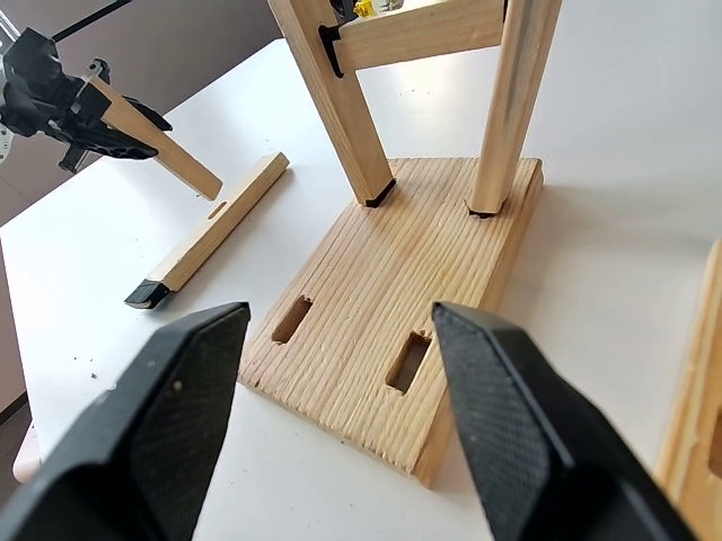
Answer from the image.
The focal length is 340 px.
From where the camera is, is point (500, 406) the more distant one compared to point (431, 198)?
No
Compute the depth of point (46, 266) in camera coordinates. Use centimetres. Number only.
46.9
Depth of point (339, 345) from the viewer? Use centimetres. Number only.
20.1
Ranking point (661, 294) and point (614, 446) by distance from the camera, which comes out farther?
point (661, 294)
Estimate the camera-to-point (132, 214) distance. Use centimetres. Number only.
48.0
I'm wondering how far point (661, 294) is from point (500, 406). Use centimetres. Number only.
17.1
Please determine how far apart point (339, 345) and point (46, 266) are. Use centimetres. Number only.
49.6
